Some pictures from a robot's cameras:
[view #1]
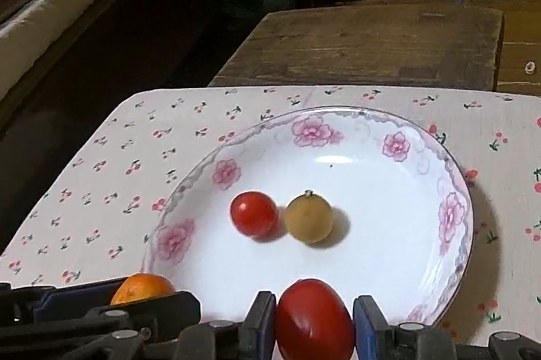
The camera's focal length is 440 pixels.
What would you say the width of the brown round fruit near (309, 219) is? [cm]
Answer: 3.0
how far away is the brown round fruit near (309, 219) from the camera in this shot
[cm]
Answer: 24.5
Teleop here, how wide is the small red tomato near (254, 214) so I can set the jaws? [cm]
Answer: 3.0
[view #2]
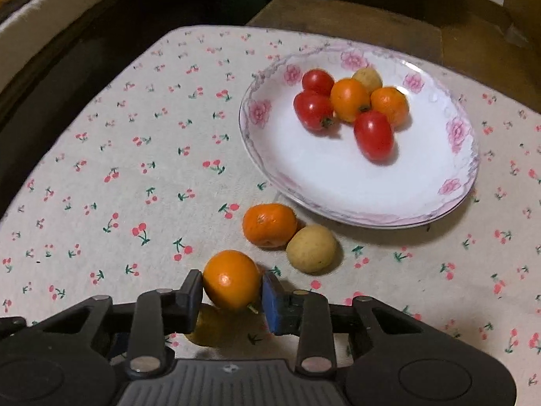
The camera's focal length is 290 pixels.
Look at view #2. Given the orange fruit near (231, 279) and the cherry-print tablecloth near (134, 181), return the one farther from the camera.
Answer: cherry-print tablecloth
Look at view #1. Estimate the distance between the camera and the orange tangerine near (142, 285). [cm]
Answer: 18.1
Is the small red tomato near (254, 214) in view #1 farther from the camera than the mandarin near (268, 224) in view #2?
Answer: Yes
